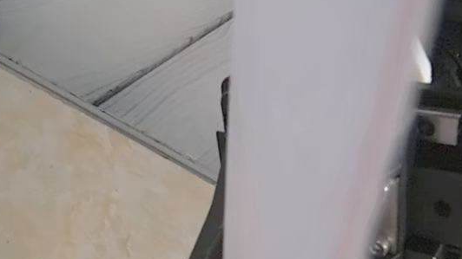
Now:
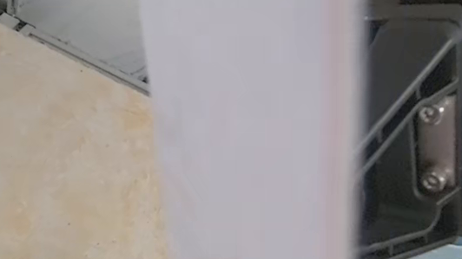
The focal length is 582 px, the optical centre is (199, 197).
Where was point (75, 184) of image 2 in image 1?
[17, 203]
